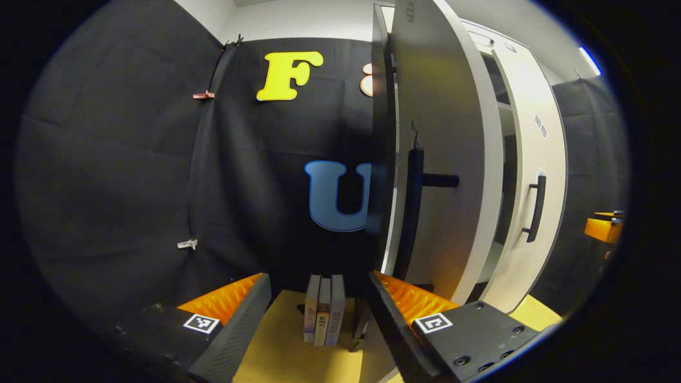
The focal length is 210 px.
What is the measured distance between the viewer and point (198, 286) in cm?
62.3

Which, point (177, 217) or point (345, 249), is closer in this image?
point (177, 217)

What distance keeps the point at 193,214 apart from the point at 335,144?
648 millimetres

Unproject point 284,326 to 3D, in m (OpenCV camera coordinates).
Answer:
(-0.161, 0.497, 0.506)

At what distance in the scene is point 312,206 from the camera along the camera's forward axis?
790 mm

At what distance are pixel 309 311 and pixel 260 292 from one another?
42.0 centimetres

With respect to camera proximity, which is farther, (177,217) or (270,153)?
(270,153)

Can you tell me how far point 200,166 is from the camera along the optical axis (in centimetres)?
66.0

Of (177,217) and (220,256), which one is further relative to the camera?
(220,256)

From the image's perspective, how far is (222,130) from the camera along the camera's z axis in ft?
2.295

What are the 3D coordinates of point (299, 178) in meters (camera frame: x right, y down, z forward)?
(-0.156, -0.054, 0.776)

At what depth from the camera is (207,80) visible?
0.631m

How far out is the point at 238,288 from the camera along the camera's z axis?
0.110 metres

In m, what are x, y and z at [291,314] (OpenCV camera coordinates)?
(-0.156, 0.497, 0.589)

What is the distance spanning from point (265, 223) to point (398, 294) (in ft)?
2.385

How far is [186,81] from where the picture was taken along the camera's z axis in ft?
1.683

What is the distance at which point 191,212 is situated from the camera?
2.088ft

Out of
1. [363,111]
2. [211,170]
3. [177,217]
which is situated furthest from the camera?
[363,111]

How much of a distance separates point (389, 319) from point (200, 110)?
0.926 meters

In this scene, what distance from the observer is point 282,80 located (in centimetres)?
74.9

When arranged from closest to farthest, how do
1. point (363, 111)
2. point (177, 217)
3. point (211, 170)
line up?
point (177, 217) < point (211, 170) < point (363, 111)

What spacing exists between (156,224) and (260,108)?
64.7cm

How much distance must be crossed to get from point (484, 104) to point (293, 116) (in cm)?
77.6
